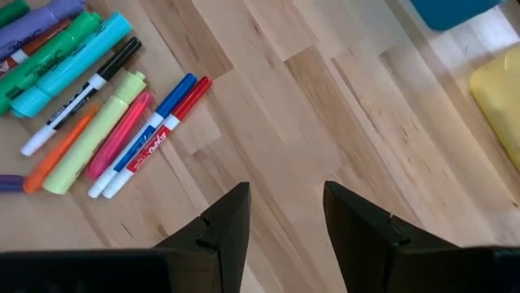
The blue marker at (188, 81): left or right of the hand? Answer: left
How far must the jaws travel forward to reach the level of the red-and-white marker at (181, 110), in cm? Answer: approx. 14.1 cm
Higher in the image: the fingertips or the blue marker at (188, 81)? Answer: the blue marker at (188, 81)
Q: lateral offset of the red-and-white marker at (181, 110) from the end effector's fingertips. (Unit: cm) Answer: left by 8.5 cm
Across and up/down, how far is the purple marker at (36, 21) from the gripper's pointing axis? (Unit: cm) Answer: left by 20.9 cm, then up by 7.8 cm
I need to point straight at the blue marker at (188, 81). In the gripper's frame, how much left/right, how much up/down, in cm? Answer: left by 7.9 cm, then up by 2.7 cm
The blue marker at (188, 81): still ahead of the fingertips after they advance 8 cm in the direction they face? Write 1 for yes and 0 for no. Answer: 1
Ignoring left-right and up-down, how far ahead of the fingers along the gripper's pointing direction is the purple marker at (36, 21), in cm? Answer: approx. 15.7 cm
